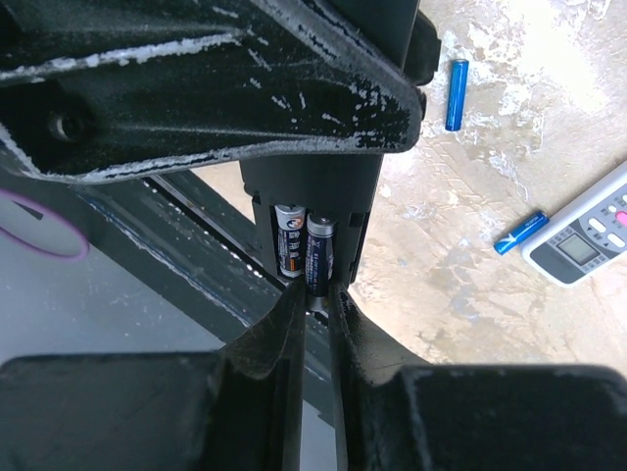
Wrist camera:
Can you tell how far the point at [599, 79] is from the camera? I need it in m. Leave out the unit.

0.228

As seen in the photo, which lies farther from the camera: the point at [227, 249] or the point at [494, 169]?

point at [227, 249]

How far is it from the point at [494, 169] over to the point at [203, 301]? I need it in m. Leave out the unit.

0.301

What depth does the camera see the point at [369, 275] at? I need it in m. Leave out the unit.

0.347

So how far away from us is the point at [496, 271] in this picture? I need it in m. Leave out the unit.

0.318

